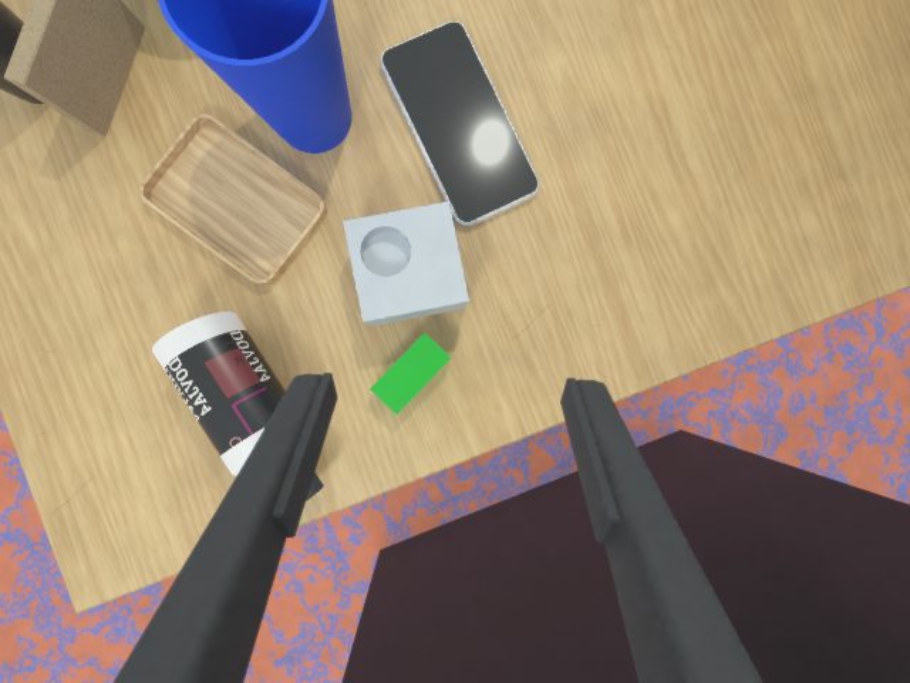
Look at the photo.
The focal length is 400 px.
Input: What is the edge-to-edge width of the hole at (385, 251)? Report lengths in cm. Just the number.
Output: 3
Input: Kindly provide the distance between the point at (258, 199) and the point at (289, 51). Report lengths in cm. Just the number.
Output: 13
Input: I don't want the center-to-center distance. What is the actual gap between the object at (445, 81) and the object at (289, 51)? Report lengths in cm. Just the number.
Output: 3
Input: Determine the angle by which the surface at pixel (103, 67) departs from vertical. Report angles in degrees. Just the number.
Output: 0
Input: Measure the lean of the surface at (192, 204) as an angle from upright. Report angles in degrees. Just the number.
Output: 90
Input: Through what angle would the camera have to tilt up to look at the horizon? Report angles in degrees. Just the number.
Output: 87
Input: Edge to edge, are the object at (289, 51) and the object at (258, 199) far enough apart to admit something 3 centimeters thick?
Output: No.
